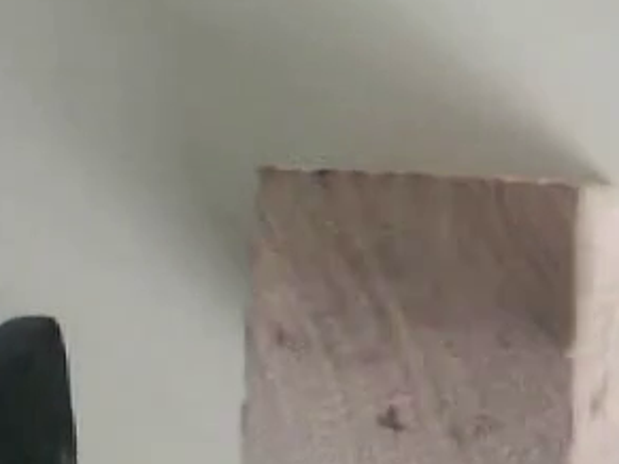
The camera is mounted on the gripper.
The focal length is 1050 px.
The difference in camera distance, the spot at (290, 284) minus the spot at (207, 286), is -71 millimeters.
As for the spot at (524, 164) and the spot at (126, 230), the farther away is the spot at (126, 230).
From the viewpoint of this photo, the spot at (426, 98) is 210 millimeters away.
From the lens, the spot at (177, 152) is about 234 millimeters away.
